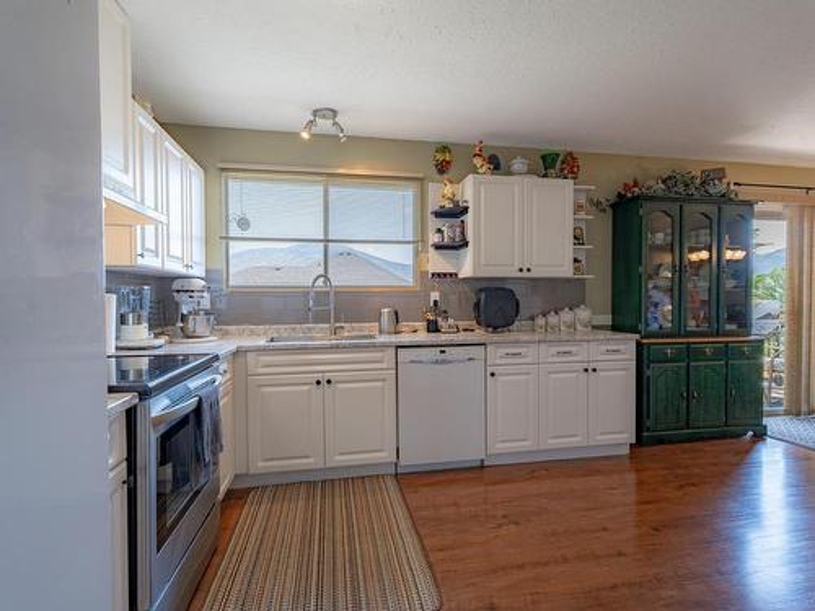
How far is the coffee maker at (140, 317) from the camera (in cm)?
234.4
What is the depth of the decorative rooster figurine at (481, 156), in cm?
331.2
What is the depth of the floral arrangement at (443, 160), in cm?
342.2
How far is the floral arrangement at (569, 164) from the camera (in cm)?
354.8
